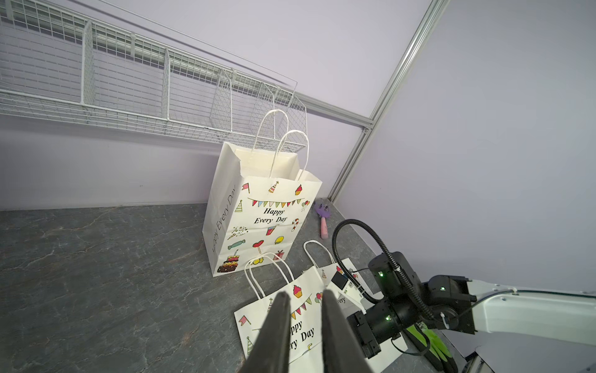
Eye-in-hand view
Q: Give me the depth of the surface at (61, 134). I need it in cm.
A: 44.6 cm
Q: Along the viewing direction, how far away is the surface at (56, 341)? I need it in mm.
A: 324 mm
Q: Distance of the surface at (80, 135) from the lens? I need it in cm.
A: 46.3 cm
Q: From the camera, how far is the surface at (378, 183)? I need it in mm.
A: 885 mm
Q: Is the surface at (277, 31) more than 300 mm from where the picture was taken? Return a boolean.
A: true
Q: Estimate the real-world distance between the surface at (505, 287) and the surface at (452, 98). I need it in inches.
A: 23.4 in
